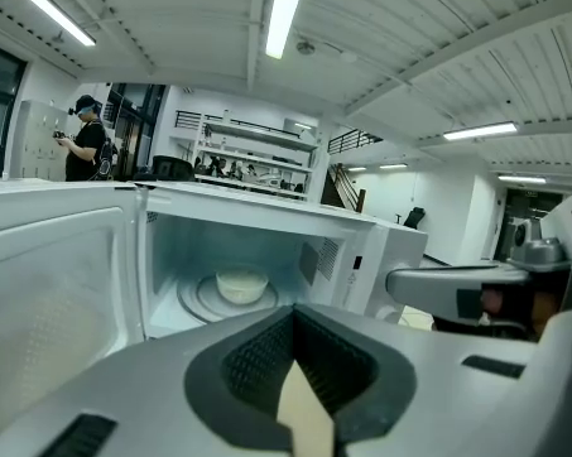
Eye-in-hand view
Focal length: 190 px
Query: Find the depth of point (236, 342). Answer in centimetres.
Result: 6.9
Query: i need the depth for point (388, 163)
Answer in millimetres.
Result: 5134
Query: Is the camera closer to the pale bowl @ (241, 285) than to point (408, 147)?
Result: Yes.
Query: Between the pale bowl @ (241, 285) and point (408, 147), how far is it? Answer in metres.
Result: 4.876
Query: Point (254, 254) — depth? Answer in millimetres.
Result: 534
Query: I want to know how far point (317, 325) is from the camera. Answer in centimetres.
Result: 8.6
